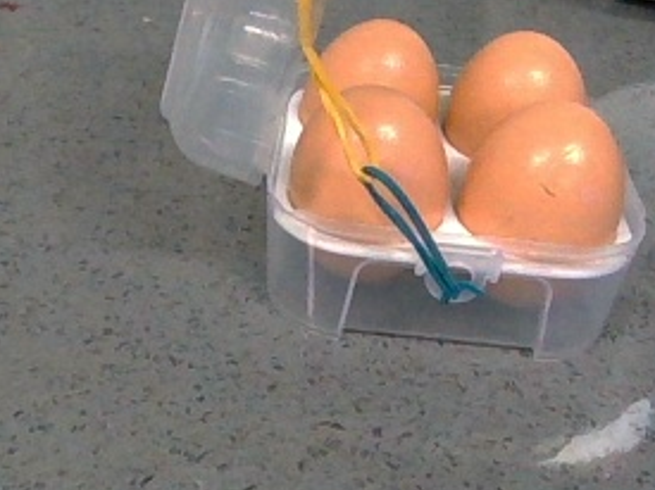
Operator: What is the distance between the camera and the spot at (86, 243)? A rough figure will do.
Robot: The spot at (86, 243) sits about 29 cm away.
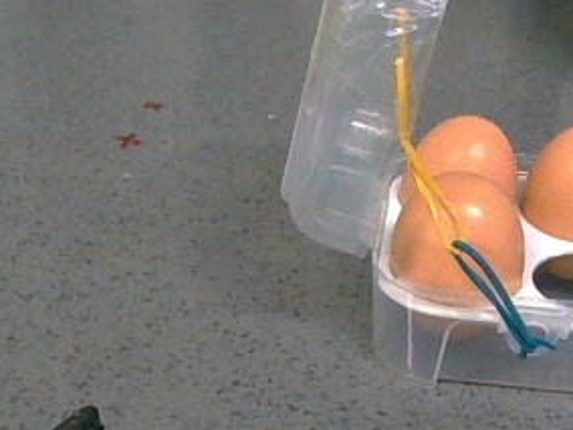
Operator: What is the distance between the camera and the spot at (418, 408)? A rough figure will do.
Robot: The spot at (418, 408) sits about 24 cm away.
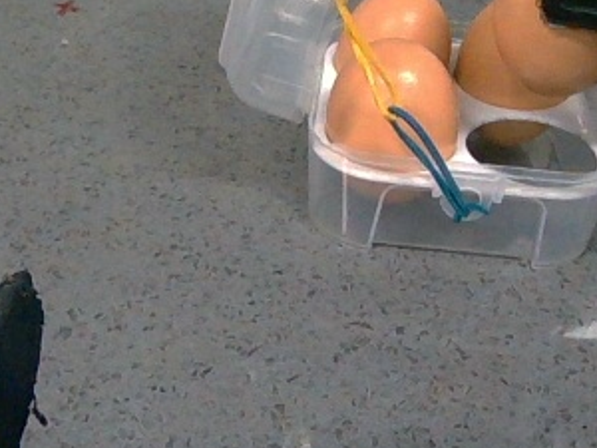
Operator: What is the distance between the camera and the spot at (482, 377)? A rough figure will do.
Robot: The spot at (482, 377) sits about 22 cm away.
